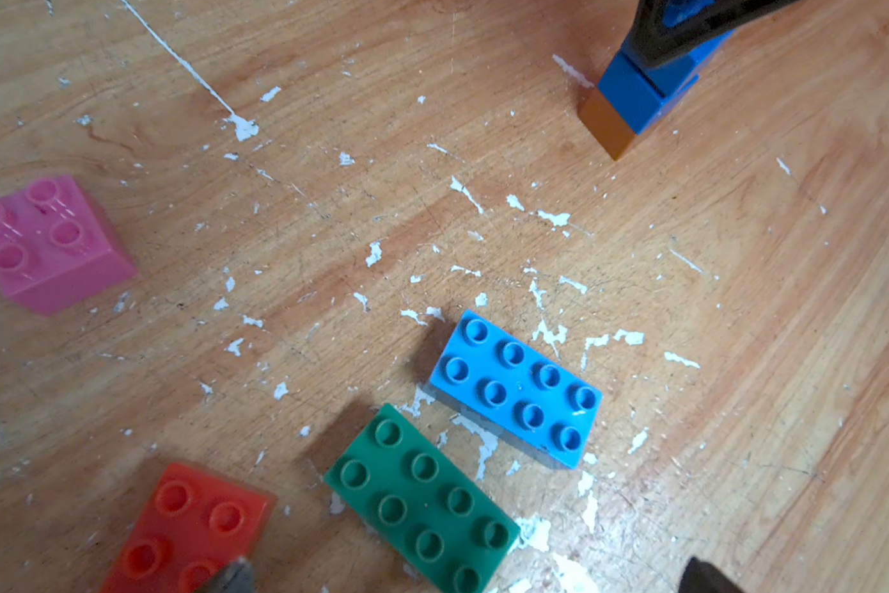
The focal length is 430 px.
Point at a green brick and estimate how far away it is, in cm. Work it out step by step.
Location: (392, 475)
Edge pixels: (353, 440), (494, 571)
Apparent span = √((494 - 353)² + (571 - 440)²) = 192 px
Real span ≈ 6.2 cm
Distance from the camera = focal length · real span / apparent span = 430 · 6.2 / 192 = 13.9 cm
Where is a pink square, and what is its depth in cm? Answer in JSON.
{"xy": [47, 241], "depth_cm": 14.0}
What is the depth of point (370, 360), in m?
0.173
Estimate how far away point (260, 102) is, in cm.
19.1
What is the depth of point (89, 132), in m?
0.170
